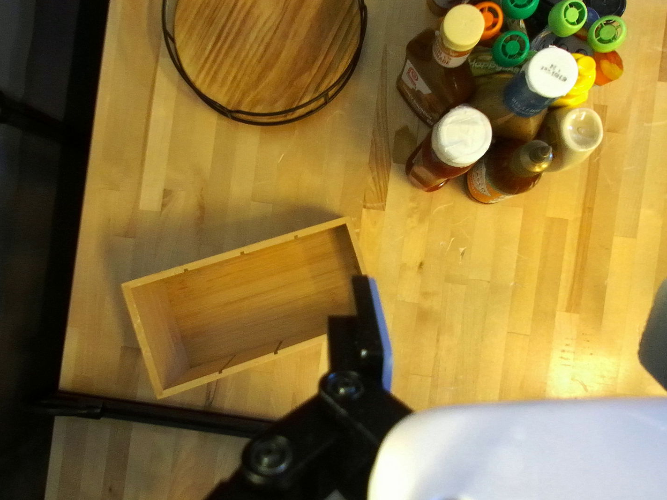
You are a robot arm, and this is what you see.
Input: Of right or left, which half of the picture lacks the part of the slanted wooden box at [231, 309]?
Output: Right
Input: If air were blown at the slanted wooden box at [231, 309] from the outside inward toward the photo's middle, which way would the slanted wooden box at [231, 309] be pushed, left or right?
Output: Right
